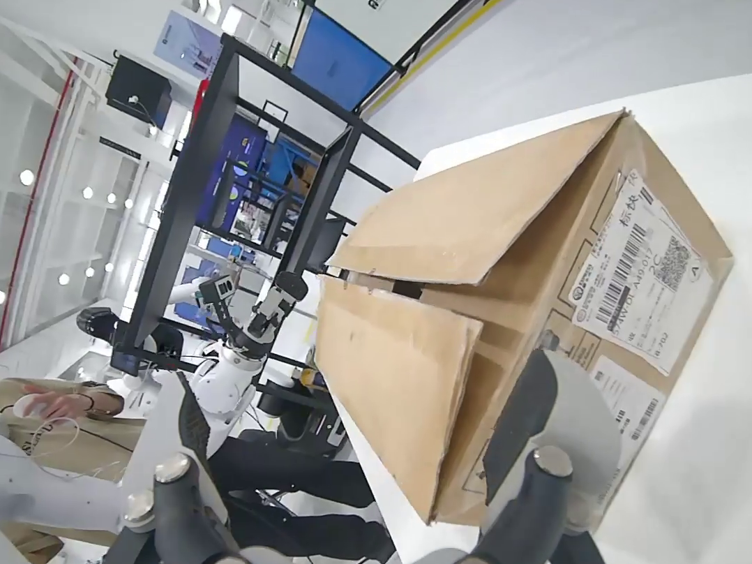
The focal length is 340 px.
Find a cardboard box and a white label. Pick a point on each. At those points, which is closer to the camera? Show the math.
Cardboard box: at (572, 242), depth: about 16.2 cm
White label: at (640, 291), depth: about 19.0 cm
Compare the depths: 16.2 < 19.0
Answer: cardboard box
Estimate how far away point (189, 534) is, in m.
0.067
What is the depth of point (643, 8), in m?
1.074
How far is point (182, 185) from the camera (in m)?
0.775
